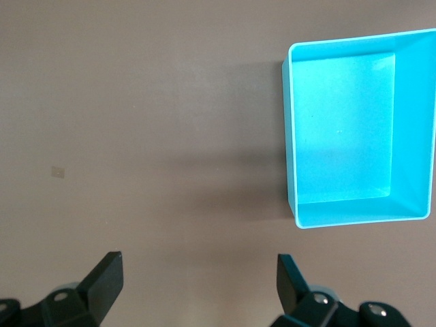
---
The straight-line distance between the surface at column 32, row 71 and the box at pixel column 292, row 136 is 21.1 inches.
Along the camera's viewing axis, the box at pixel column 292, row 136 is 18.0 inches out.
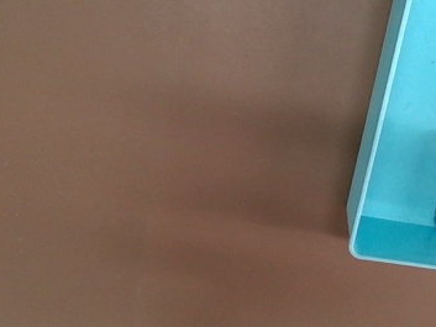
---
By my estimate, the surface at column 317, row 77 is 20.6 inches from the camera.
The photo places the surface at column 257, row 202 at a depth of 22.4 inches.
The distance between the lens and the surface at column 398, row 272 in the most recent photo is 22.5 inches.
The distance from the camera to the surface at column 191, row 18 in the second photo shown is 20.6 inches.
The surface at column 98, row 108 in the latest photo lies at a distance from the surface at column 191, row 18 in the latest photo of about 5.8 inches.
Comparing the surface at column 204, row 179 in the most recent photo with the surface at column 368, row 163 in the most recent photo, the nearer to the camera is the surface at column 368, row 163 in the most recent photo.
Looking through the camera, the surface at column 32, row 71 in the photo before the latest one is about 21.0 inches away.
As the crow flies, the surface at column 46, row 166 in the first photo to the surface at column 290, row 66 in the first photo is 21.3 inches.
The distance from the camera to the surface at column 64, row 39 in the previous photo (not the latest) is 20.5 inches.
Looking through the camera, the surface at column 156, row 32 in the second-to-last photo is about 20.3 inches away.
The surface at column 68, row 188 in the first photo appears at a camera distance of 22.8 inches.
